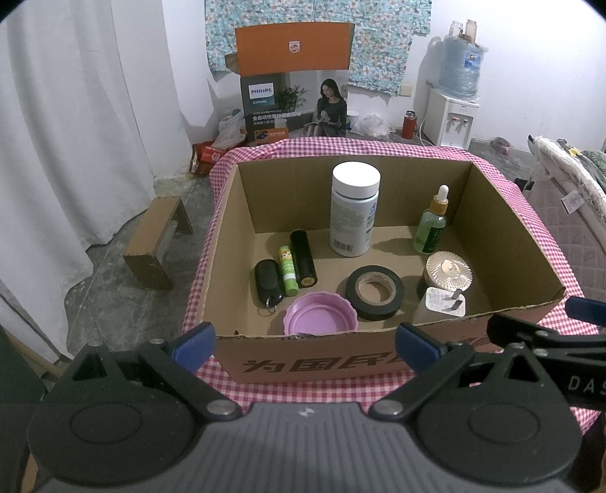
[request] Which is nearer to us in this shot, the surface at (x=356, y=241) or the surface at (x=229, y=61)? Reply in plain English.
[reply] The surface at (x=356, y=241) is closer to the camera.
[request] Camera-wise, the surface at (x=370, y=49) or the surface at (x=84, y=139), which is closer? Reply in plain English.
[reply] It looks like the surface at (x=84, y=139) is nearer.
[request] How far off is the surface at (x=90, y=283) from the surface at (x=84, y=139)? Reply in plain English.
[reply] About 62.6 cm.
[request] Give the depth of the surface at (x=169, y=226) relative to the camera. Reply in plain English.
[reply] 100.2 cm.
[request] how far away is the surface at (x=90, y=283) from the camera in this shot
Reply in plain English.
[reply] Roughly 104.6 cm.
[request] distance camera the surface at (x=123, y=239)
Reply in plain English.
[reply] Estimated at 121.8 cm.
